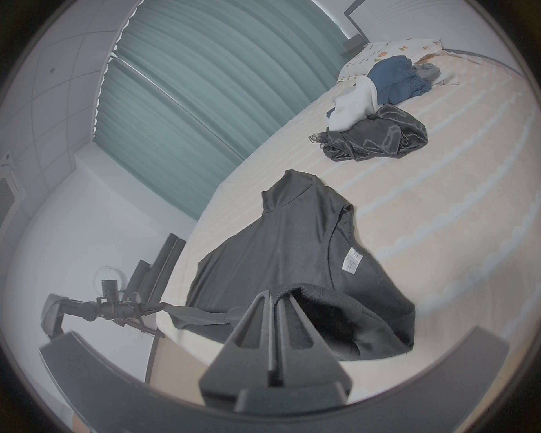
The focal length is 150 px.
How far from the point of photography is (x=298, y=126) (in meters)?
0.76

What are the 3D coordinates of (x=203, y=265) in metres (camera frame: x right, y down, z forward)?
(-0.255, 0.187, 0.512)

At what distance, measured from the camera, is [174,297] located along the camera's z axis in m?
0.59

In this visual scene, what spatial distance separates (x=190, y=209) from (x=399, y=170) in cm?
282.8

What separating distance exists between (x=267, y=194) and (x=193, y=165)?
6.114 ft

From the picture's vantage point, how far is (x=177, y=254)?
211.2 centimetres

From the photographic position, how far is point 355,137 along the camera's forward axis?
0.27 metres

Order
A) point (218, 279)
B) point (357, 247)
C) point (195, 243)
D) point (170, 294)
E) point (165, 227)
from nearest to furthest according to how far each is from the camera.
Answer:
point (357, 247) → point (218, 279) → point (170, 294) → point (195, 243) → point (165, 227)

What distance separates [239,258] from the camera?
1.226ft

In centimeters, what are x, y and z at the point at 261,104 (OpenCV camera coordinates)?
(-8.9, -113.7, 125.9)

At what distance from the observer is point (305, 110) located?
3.095ft

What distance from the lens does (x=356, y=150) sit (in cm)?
27.0

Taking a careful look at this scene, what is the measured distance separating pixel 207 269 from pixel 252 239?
0.22 metres

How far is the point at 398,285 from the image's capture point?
11.8 cm

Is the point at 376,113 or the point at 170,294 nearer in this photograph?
the point at 376,113

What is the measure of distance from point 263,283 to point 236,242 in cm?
20.5

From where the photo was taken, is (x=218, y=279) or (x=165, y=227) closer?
(x=218, y=279)

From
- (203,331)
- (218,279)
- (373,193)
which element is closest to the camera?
(373,193)

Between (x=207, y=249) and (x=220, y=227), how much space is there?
0.391 ft

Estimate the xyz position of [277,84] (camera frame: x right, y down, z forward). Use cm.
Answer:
(7.3, -127.1, 110.7)

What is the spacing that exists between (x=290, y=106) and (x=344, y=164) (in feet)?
4.53

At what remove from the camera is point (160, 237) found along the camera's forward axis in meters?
2.07

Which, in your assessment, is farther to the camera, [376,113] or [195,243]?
[195,243]
